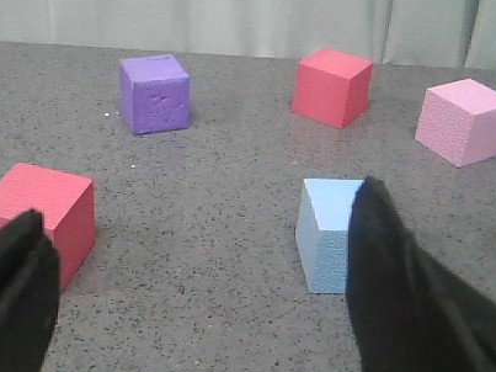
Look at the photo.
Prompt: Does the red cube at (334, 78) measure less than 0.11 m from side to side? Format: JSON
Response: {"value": true}

